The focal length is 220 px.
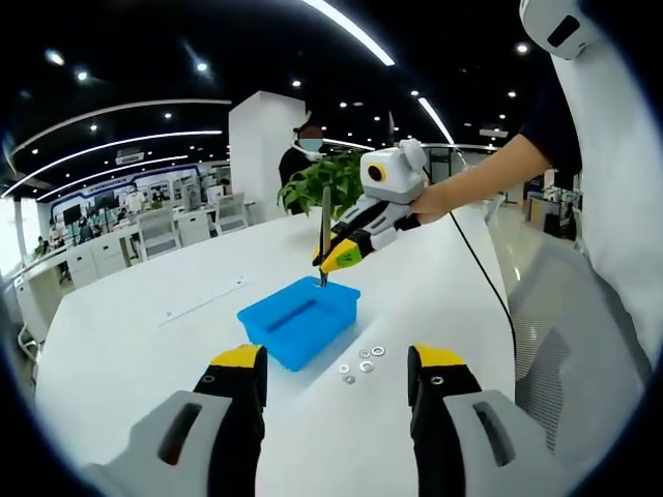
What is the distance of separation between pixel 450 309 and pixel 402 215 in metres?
0.23

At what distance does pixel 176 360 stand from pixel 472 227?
1197mm

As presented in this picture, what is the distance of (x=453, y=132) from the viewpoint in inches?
174.80

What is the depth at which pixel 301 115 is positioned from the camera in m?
3.39

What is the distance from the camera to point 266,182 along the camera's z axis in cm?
309.9

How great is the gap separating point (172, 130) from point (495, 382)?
18.577ft

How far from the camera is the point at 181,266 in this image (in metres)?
0.63

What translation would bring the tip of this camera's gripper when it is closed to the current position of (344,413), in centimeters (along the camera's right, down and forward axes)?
(0.6, 11.9, 7.3)

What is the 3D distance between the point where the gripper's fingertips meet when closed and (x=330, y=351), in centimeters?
19.5

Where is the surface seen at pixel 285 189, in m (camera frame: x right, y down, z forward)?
(-0.195, -0.231, 0.812)

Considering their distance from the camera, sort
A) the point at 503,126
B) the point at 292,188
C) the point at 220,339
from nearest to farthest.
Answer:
the point at 220,339 → the point at 292,188 → the point at 503,126

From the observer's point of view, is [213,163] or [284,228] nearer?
[284,228]

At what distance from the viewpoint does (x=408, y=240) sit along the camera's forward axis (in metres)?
0.77

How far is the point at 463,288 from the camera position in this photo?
41.8 centimetres

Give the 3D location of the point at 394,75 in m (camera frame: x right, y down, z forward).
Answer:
(0.967, -2.893, 2.675)

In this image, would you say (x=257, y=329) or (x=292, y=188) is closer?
(x=257, y=329)

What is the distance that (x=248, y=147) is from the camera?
3.07 metres

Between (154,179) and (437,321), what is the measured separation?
21.112 feet

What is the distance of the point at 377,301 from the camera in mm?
412

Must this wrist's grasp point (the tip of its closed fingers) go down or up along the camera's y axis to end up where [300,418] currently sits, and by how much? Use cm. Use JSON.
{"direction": "down", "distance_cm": 12.4}

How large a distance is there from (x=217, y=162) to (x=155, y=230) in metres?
4.36

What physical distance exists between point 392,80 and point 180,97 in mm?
3603

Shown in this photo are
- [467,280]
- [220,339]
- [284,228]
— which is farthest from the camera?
[284,228]

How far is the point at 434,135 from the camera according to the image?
15.512 ft

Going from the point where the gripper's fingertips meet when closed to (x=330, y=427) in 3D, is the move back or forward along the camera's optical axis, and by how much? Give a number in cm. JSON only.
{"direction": "forward", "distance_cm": 5.6}

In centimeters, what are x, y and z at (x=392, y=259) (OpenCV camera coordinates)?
(16.2, 2.8, 61.5)
